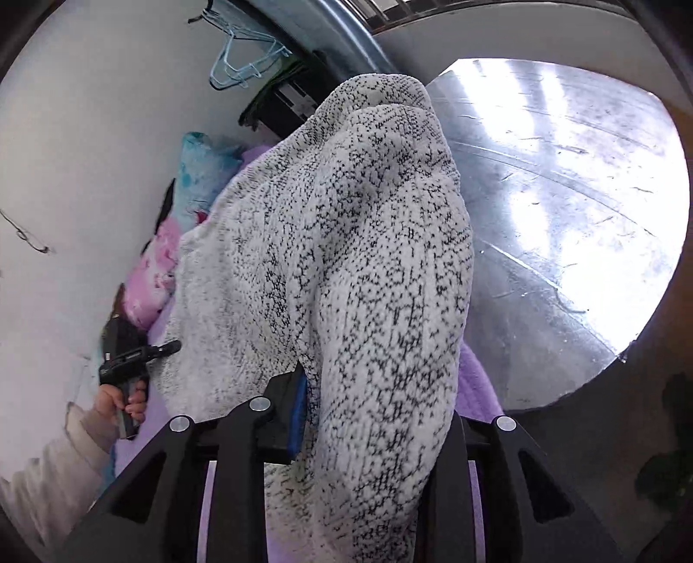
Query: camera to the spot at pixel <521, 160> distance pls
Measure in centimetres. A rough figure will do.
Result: Maybe 16 cm.
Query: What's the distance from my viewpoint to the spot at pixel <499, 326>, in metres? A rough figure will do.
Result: It's about 0.13 m away.
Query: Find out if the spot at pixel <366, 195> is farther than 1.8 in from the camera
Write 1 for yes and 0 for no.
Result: 1
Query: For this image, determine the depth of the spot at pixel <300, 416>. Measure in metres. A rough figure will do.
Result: It's roughly 0.08 m from the lens.
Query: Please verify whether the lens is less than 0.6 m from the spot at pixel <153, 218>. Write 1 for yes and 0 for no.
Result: 0
